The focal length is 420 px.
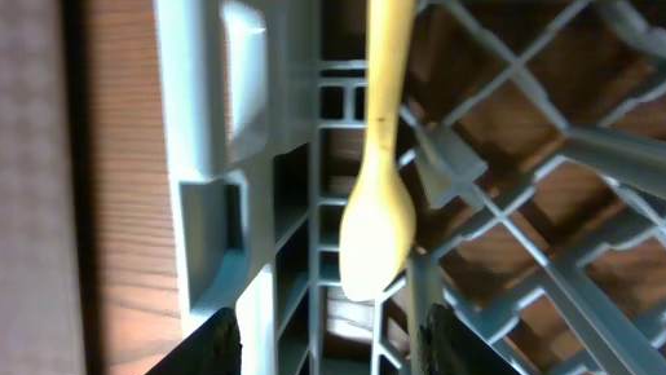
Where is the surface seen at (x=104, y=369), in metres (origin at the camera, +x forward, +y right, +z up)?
(0.230, -0.129, -0.102)

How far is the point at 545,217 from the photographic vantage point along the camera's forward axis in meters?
0.176

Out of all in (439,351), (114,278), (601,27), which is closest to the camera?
(439,351)

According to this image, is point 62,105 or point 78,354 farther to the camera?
point 78,354

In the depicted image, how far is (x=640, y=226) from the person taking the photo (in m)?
0.164

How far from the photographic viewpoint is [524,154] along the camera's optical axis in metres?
0.170

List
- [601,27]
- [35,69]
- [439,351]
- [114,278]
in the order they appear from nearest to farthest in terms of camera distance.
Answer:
1. [439,351]
2. [601,27]
3. [35,69]
4. [114,278]

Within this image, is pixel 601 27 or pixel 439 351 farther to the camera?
pixel 601 27

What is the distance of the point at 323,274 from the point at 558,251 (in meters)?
0.099

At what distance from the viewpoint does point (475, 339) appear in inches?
2.98

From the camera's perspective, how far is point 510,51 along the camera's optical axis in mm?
160

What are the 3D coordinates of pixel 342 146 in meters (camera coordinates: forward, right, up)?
(0.177, 0.004, 0.017)

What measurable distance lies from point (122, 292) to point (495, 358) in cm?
20.2

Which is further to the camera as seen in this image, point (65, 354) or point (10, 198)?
point (65, 354)

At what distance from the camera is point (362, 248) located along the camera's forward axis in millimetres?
158

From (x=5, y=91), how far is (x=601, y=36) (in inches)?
10.13

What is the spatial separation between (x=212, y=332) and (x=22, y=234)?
19.2 centimetres

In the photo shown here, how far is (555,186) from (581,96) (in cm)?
3.6

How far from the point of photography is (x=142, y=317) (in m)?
0.217

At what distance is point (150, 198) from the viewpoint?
0.199 metres

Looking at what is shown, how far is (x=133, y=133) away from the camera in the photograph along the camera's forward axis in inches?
7.57

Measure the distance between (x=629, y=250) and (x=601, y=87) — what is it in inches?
2.65

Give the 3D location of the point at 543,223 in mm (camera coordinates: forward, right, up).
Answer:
(176, 88, -15)
